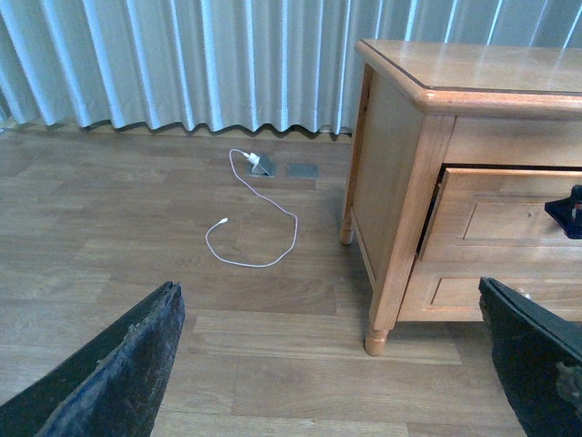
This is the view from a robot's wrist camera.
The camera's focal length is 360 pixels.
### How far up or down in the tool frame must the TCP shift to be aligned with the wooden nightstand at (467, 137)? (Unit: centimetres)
Shift 6.0cm down.

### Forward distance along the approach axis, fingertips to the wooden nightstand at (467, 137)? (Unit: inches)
Roughly 14.1in ahead of the tips.

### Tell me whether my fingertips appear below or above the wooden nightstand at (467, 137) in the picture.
The fingertips appear below the wooden nightstand at (467, 137) in the picture.

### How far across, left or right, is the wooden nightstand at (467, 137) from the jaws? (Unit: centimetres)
It comes to 20.9cm right.

